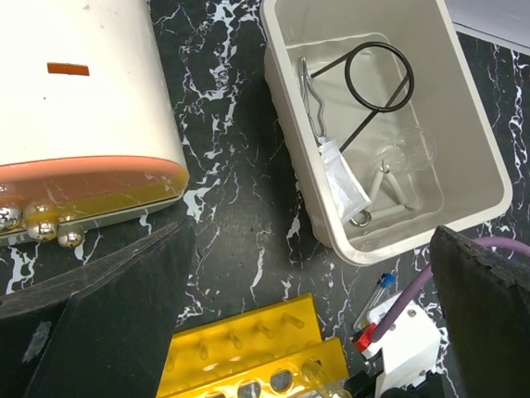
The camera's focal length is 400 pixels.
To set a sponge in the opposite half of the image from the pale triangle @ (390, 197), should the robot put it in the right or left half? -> Left.
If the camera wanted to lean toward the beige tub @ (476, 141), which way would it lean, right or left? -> Right.
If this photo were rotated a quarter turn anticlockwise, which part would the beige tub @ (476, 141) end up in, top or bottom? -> Top.
